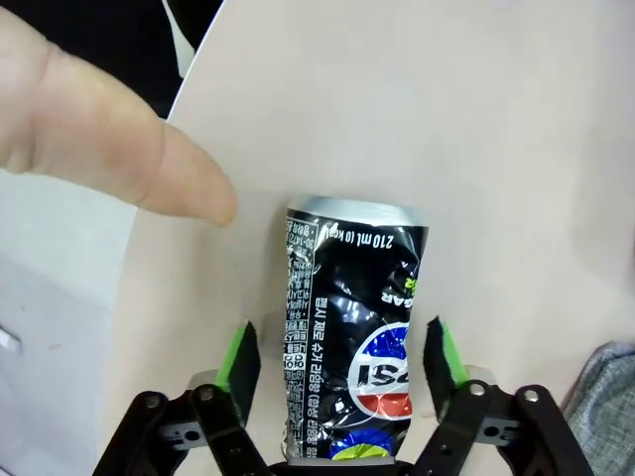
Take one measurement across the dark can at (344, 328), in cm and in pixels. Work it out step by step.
Physical span ≈ 4.1 cm
Endpoints: (285, 327), (407, 330)
Span in pixels = sqrt((407 - 285)^2 + (330 - 327)^2) = 122 px
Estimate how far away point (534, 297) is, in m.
0.172
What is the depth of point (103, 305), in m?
0.989
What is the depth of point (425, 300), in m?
0.164
